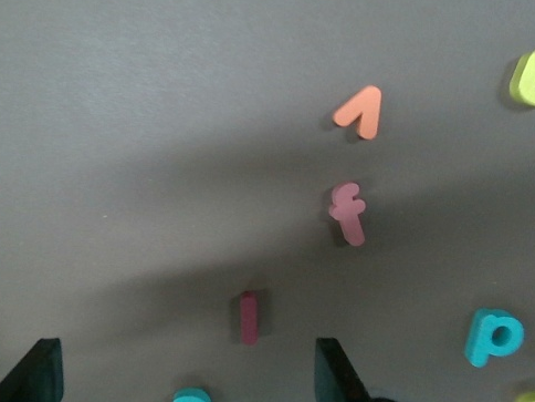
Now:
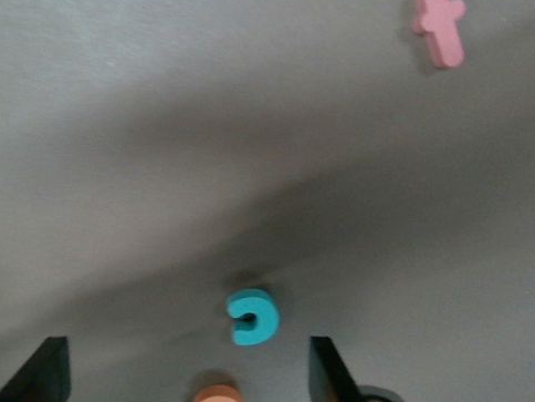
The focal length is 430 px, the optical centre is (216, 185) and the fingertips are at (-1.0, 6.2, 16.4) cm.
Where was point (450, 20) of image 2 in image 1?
[354, 214]
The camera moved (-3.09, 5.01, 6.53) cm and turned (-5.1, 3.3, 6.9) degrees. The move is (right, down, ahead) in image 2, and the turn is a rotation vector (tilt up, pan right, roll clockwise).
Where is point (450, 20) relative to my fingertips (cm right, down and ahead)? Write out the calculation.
Same point in image 1: (354, 214)
Lens distortion: small
Without the rotation = (354, 214) rotated by (5.1, -3.3, -6.9) degrees = (327, 161)
Parallax in y = 161 - 20 = 141 px
Pixels from centre = 161 - 185 = -24 px
Depth = (focal length * move down - pixels from centre * move ahead) / parallax = (430 * 5.01 - (-24) * 6.53) / 141 = (2154.3 - (-156.72)) / 141 = 2311.02 / 141 = 16.4 cm
Right of the camera = (x - centre x) * depth / focal length = (450 - 216) * 16.4 / 430 = 8.9 cm
Down from the camera = (y - centre y) * depth / focal length = (20 - 185) * 16.4 / 430 = -6.3 cm
From the fingertips = (right, down, depth) - fingertips = (8.9, -6.3, 16.4) - (-1.0, 6.2, 16.4) = (9.9, -12.5, 0.0) cm
Would closing now pinch that exact spot? no
